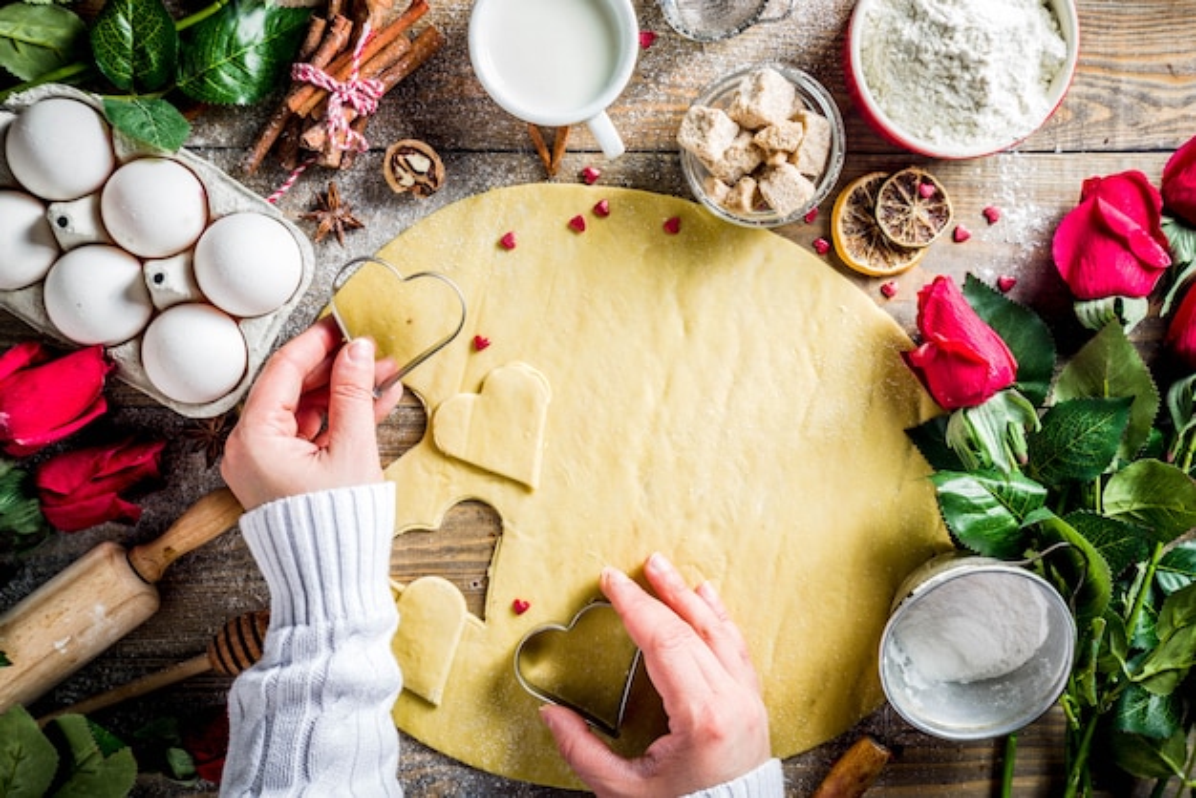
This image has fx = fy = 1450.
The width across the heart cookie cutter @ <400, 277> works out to 6.9 centimeters.
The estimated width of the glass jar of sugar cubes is 8.5 centimeters.
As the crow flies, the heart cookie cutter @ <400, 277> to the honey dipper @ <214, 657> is 21.7 centimeters.
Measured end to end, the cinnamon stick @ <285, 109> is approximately 9.4 centimeters.
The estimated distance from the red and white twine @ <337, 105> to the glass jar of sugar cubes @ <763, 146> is 21.7 centimeters.
